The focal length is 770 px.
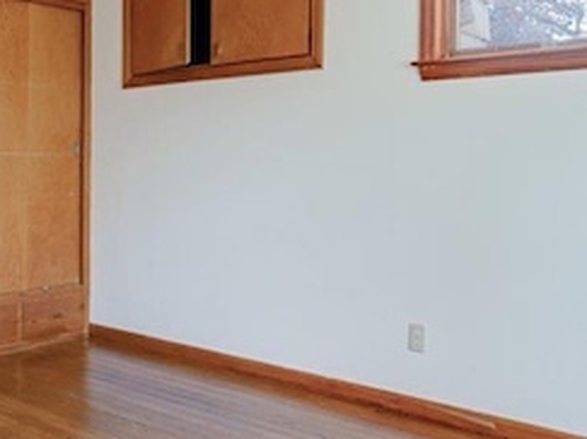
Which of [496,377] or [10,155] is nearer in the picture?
[496,377]

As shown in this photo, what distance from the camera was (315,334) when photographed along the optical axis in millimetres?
3994

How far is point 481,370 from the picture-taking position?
11.6ft

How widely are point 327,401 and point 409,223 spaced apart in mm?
947

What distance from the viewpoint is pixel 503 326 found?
3.48m

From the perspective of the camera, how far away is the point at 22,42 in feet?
14.5

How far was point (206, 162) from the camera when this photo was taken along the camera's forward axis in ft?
14.3

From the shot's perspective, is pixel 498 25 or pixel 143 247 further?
pixel 143 247

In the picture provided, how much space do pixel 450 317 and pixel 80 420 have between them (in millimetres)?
1683

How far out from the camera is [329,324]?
395 centimetres

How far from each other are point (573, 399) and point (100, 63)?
3.22 metres

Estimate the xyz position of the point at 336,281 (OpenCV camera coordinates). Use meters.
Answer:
(0.19, 0.30, 3.91)

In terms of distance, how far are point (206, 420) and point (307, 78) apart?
1759mm

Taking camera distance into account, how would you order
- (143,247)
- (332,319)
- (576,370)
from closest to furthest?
(576,370)
(332,319)
(143,247)

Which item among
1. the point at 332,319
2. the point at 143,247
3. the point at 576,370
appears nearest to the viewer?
the point at 576,370

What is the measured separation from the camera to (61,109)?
4.72 meters

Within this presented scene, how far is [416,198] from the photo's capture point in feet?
12.0

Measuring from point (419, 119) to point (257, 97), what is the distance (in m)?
0.92

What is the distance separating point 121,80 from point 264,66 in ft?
3.60

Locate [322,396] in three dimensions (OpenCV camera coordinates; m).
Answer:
(0.12, 0.87, 3.91)

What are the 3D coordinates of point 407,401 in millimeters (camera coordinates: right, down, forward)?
(484, 829, 3718)

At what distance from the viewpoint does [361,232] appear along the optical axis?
382 cm

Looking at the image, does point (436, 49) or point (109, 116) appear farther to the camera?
point (109, 116)
